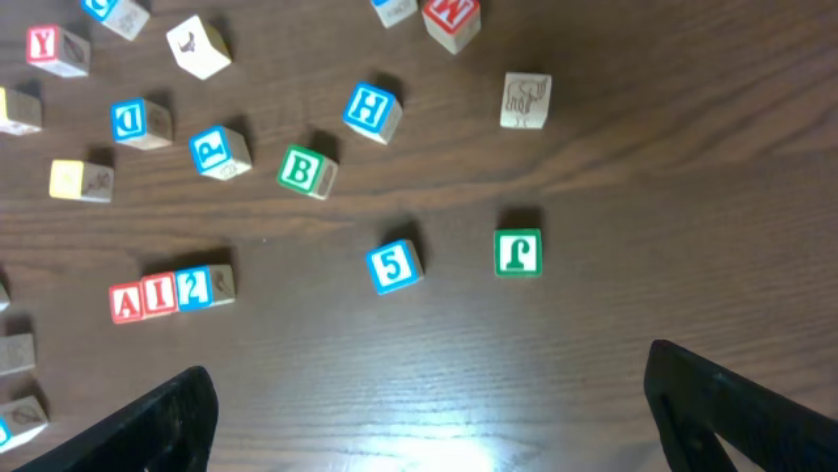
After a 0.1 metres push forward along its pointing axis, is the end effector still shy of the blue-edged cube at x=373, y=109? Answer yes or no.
Yes

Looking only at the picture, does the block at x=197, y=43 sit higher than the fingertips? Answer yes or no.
Yes

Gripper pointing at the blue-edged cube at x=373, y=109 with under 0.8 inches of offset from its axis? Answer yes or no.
No

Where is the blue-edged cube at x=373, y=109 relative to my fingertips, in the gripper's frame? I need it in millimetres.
Left by 30 millimetres, up by 27 millimetres, forward by 236 millimetres

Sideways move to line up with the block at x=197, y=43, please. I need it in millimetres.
Left by 170 millimetres

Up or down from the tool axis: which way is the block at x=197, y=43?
Up

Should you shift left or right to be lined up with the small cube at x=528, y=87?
Right

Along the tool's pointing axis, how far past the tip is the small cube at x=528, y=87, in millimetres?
225 millimetres

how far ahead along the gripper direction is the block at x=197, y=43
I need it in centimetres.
28.4 centimetres

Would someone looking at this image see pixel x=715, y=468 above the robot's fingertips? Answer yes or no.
No

